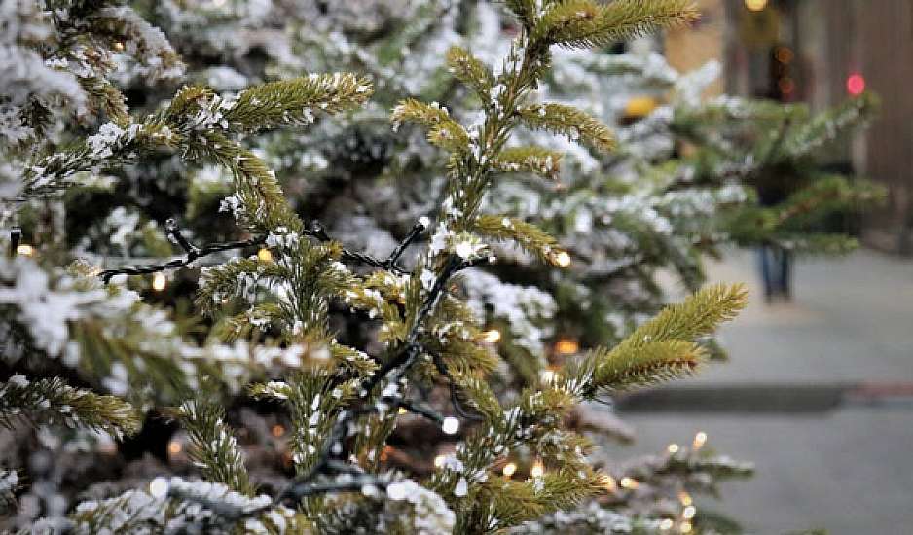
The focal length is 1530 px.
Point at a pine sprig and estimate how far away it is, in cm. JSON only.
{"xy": [661, 342], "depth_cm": 94.6}
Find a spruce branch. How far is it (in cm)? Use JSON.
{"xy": [214, 445], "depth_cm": 98.2}
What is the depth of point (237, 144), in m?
0.984
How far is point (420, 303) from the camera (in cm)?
95.1
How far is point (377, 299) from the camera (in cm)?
95.9
